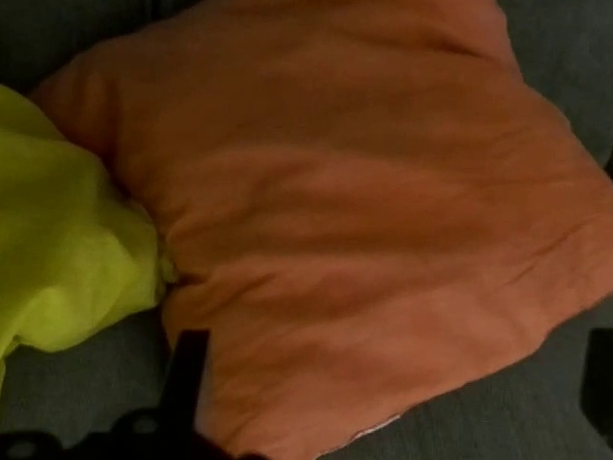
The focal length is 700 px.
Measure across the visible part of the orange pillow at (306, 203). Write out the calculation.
Physical span ≈ 30.8 cm
Edges: (176, 269), (533, 90)
Apparent span = √((533 − 176)² + (269 − 90)²) = 399 px
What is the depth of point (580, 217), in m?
0.525
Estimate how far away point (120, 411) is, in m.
0.537
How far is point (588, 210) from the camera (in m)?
0.530
